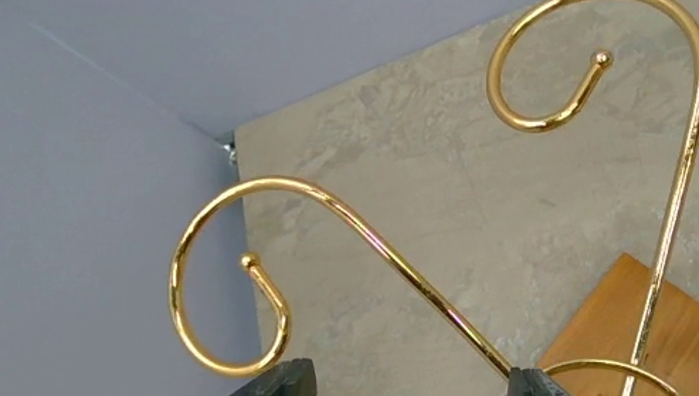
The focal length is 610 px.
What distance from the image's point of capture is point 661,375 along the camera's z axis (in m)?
0.38

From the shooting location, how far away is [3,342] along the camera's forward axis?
38.4 centimetres

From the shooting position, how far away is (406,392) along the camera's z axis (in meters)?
0.48

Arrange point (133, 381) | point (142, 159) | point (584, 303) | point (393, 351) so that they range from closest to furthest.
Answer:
point (584, 303), point (133, 381), point (393, 351), point (142, 159)

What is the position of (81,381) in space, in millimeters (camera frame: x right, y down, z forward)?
(-174, 121, 419)

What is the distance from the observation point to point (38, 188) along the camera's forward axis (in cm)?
45.1

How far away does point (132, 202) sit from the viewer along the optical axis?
526 millimetres

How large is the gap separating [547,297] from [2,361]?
36.4 cm

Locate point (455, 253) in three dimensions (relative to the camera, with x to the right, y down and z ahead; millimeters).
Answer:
(90, 46, 500)

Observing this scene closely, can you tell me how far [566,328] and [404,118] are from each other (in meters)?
0.24

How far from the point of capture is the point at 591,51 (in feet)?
1.65

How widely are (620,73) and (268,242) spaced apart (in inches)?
13.64

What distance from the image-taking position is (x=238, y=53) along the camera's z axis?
562mm

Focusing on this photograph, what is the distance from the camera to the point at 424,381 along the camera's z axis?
1.564ft

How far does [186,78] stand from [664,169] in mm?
417

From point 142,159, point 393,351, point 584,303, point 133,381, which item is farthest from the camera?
point 142,159

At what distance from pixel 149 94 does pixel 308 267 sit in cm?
21.4

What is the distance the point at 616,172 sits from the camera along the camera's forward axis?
1.512 ft

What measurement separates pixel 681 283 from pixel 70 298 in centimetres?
43.0

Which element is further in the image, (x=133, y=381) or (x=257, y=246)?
(x=257, y=246)

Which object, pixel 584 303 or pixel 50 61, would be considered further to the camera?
pixel 50 61

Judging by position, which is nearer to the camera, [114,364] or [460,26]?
[114,364]

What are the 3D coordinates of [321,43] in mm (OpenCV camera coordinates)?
(-22, -136, 561)
